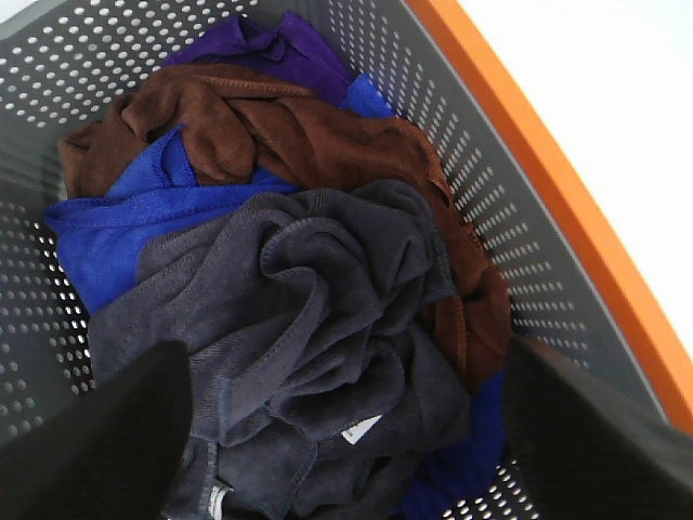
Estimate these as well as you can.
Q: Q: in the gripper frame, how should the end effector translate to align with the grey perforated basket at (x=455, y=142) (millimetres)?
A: right by 60 and up by 20
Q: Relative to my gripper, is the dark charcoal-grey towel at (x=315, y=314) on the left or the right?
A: left
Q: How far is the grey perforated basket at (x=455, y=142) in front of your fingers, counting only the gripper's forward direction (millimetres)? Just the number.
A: 173
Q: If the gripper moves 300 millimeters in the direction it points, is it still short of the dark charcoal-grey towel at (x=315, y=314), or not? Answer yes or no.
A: No
